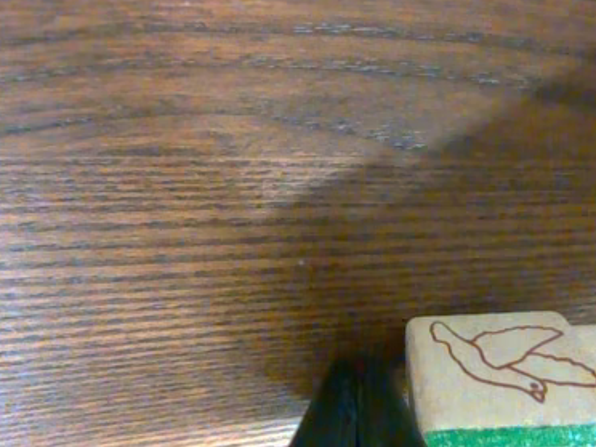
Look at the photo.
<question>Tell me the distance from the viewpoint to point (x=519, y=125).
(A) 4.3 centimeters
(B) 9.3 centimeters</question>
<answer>(B) 9.3 centimeters</answer>
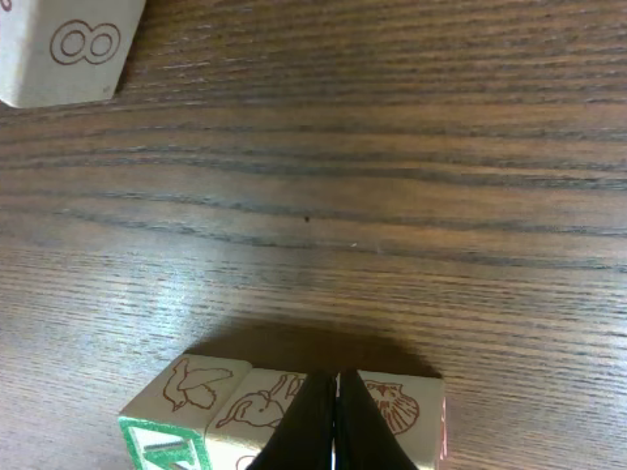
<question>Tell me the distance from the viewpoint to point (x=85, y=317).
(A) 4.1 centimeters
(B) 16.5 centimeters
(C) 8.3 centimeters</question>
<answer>(B) 16.5 centimeters</answer>
